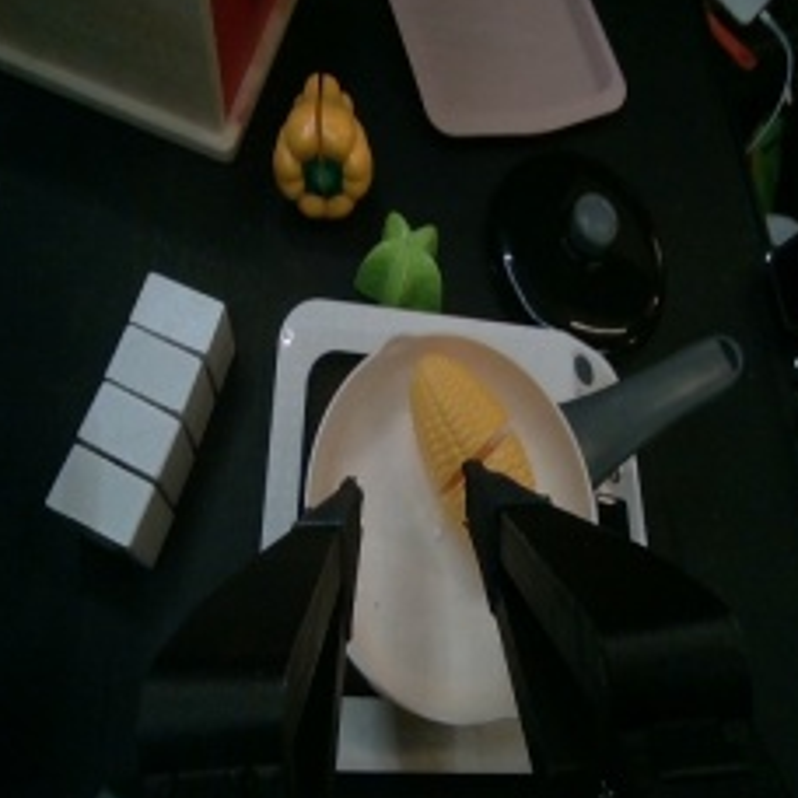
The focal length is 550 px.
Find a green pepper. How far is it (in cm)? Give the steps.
Location: (393, 264)
Opposite edges: (371, 252), (440, 275)
Size in the image = √((440 - 371)² + (275 - 252)²) = 73 px
Actual size ≈ 3.7 cm
Distance from the camera = focal length · actual size / size in the image = 550 · 3.7 / 73 = 27.9 cm
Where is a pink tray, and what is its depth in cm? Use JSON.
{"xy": [502, 33], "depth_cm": 36.4}
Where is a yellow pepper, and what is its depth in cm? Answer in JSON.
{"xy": [323, 148], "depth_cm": 27.9}
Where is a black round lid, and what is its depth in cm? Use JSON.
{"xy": [600, 243], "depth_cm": 30.4}
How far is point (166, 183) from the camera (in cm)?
29.4
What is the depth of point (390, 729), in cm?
21.0
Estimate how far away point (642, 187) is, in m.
0.348
